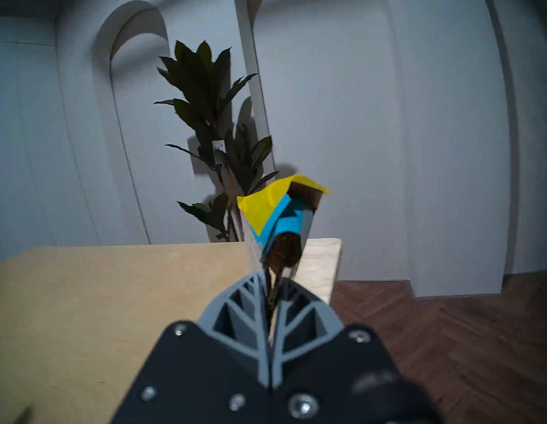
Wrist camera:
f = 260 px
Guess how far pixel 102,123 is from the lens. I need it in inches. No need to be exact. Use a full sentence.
From the lens, pixel 102,123 is about 72 in away.
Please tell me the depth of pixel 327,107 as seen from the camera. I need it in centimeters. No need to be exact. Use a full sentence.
Pixel 327,107 lies at roughly 146 cm from the camera.
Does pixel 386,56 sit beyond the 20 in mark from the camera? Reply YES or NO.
YES
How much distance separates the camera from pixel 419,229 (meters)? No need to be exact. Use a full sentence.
Measured from the camera, pixel 419,229 is 1.30 m away.
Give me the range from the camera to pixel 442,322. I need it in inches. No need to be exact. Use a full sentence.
The depth of pixel 442,322 is 45 in.
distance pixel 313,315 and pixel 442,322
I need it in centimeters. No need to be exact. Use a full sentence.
Pixel 442,322 lies at a distance from pixel 313,315 of about 144 cm.
